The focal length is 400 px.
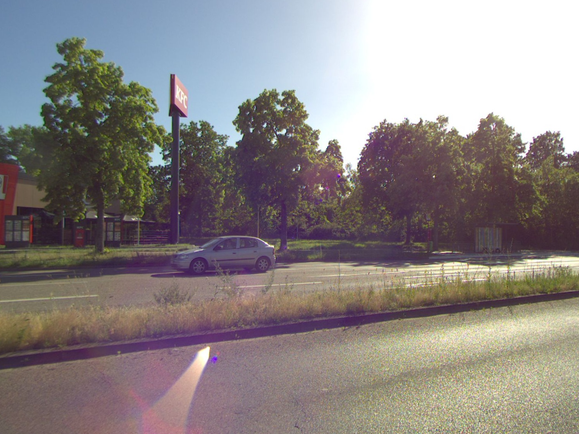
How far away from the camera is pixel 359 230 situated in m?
54.6

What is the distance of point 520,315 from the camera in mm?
7121

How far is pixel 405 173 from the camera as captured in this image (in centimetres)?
3676

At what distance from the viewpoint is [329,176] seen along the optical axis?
25.6 m

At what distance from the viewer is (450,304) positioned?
296 inches

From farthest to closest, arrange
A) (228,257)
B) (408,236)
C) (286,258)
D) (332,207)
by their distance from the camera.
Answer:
(332,207), (408,236), (286,258), (228,257)

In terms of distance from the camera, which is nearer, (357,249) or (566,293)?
(566,293)

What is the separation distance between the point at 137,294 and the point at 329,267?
31.6ft

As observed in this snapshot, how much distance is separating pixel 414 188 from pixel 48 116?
2715cm

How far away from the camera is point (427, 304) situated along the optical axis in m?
7.29

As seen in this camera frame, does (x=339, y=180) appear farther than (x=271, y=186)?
No

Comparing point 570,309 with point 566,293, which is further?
point 566,293

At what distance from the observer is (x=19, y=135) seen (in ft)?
198

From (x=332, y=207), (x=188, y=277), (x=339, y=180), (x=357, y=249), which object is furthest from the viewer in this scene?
(x=332, y=207)

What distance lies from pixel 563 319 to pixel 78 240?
3210 cm

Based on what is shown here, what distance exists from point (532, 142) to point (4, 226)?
81.9 metres

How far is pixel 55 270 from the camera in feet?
49.8

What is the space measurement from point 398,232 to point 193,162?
88.6 ft

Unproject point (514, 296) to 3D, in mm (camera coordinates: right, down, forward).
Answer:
(4835, 1637, 8509)

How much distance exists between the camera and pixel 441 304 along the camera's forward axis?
7.36 m

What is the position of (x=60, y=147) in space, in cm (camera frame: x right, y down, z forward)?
(-1102, -321, 1981)

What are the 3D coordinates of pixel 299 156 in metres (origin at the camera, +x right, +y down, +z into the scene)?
(0.67, -3.78, 26.11)

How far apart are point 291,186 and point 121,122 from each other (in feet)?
36.5
